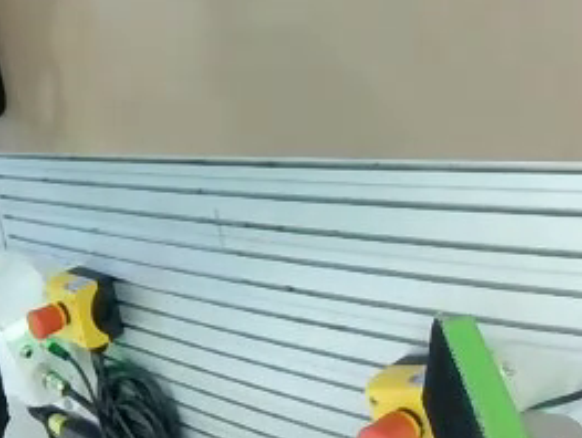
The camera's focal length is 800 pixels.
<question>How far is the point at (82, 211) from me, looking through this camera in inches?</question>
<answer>37.3 inches</answer>
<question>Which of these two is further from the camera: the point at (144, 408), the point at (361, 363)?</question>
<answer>the point at (144, 408)</answer>
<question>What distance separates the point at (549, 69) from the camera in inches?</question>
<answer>14.2 inches</answer>
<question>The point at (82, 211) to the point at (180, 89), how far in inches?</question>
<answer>17.9 inches</answer>
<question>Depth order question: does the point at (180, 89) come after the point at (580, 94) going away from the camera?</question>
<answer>yes</answer>
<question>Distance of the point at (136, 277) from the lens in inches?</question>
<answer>36.0 inches</answer>
